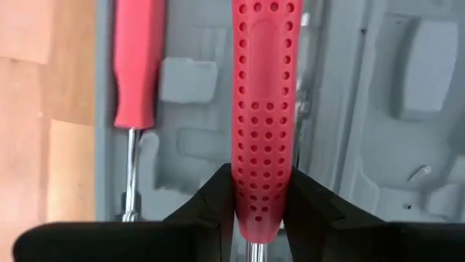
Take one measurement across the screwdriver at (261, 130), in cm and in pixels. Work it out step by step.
Actual size ~ 2.0 cm
Edges: (232, 130), (293, 130)
Apparent size = 293 - 232 = 61 px
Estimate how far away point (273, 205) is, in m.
0.084
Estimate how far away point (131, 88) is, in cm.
13.2
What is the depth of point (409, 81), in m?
0.123
